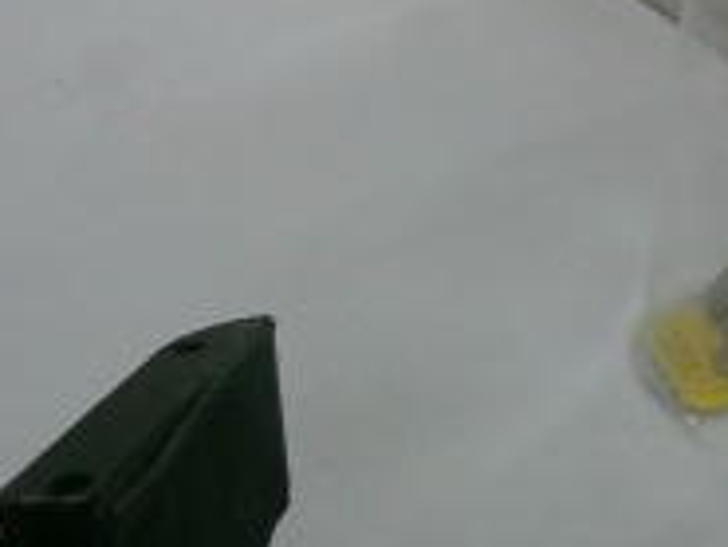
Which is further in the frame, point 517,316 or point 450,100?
point 450,100

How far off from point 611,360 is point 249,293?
8.4 cm

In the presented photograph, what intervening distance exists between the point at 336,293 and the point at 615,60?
13.1 centimetres

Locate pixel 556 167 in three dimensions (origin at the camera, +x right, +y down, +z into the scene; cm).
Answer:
(5.3, -2.9, 23.1)

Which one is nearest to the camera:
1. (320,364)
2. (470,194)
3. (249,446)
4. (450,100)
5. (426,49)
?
(249,446)

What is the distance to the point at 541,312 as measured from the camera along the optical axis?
19.4cm

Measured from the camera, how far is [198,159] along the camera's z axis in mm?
238

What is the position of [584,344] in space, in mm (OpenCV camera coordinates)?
(50, 16, 187)

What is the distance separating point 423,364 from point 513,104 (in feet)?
0.335

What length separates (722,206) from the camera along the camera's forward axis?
127 millimetres

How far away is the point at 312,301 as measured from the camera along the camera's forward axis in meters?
0.200

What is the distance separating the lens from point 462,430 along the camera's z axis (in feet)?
0.568

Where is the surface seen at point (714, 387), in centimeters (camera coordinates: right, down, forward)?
(7.1, 2.3, 16.3)

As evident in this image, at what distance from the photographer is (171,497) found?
0.074 m

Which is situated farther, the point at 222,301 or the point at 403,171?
the point at 403,171

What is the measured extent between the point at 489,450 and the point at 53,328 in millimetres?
98

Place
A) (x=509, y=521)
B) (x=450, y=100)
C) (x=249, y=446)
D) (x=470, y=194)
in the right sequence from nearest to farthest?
(x=249, y=446) → (x=509, y=521) → (x=470, y=194) → (x=450, y=100)

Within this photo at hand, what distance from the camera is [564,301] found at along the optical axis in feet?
0.643

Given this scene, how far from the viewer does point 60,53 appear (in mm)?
276

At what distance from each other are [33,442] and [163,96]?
116mm

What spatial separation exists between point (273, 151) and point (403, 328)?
0.072 m

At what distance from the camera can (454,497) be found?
163mm
